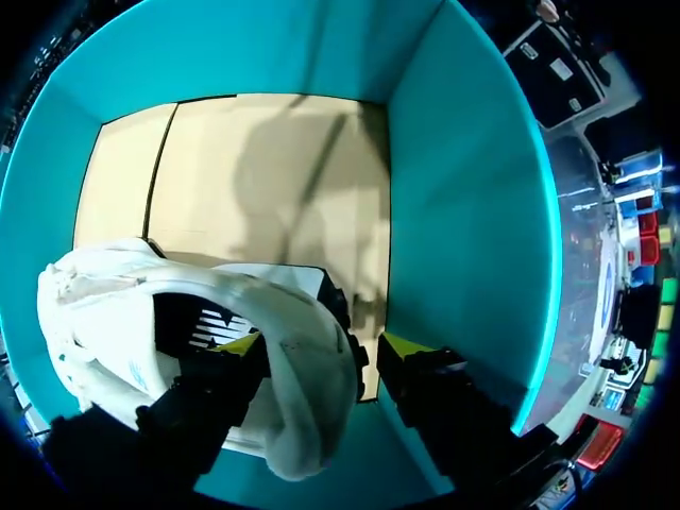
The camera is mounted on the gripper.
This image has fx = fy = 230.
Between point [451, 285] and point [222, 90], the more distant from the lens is point [222, 90].
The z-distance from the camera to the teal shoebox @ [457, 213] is 0.09 metres.
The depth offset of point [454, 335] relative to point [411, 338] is -0.04 metres.
